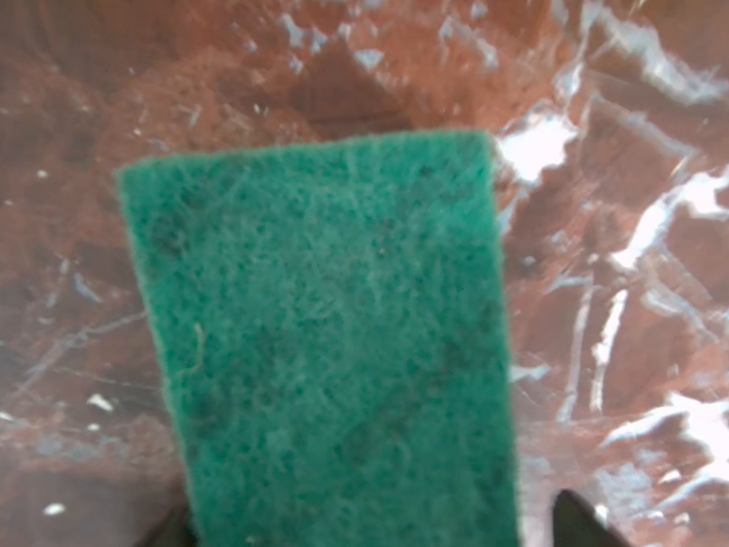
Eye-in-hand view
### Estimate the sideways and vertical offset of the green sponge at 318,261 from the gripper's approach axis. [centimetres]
1.1 left, 5.8 up

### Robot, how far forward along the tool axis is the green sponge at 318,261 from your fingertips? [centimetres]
0.9

